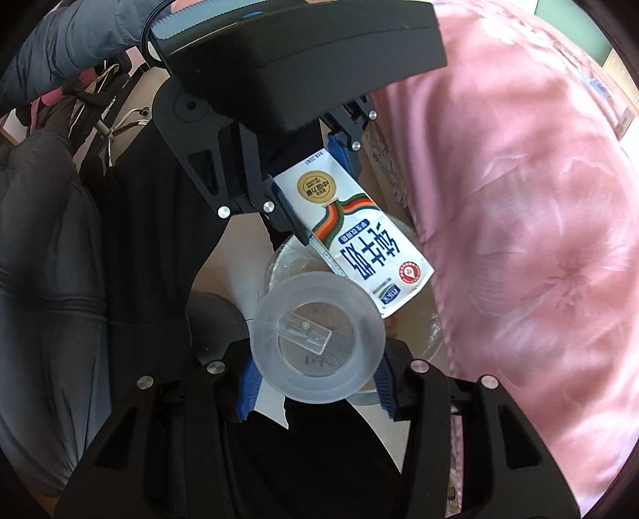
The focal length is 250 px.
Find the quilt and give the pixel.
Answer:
(531, 240)

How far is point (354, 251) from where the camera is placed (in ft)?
0.498

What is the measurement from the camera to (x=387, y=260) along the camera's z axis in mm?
151

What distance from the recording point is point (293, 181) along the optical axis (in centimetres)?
16.1

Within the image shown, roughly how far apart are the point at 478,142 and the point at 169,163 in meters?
0.269

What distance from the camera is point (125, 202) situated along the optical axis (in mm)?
176

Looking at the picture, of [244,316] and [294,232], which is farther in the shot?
[244,316]

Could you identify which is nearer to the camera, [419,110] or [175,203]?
[419,110]

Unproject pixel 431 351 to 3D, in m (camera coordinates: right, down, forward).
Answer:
(0.138, 0.107, 0.258)

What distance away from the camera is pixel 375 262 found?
151 millimetres

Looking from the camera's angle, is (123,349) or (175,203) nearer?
(123,349)

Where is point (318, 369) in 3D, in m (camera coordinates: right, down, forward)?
(0.000, 0.038, 0.082)

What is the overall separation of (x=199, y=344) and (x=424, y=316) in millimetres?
361

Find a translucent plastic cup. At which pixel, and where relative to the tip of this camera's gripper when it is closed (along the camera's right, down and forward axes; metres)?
(271,363), offset (-0.018, 0.001, -0.046)

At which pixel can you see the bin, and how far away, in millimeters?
[435, 335], 248 millimeters

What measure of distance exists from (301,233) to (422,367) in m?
0.117

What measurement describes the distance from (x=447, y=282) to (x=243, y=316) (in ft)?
1.747

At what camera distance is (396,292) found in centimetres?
14.6

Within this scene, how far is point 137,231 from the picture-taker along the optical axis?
0.179 meters

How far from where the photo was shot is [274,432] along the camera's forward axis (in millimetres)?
214
